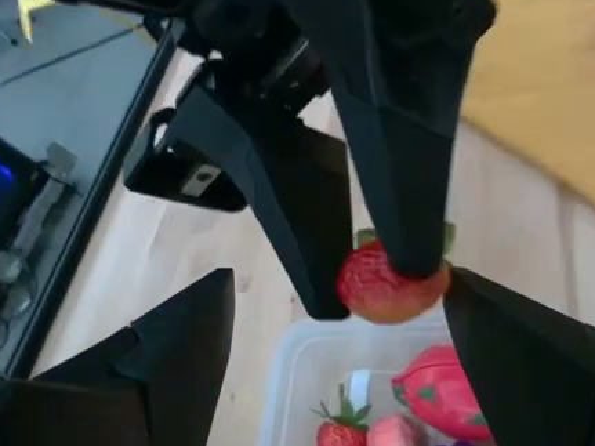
Suppose a robot drags the box @ 410,403 a little to the left. Relative to the image, is that toward the centre or away from the centre?
toward the centre

To bring the box @ 410,403 to the middle of the view, should the image content be dragged right or left?
left

On a centred gripper, which side is a bumper pad against the red toy strawberry @ 392,282 least needed, right or left?
left

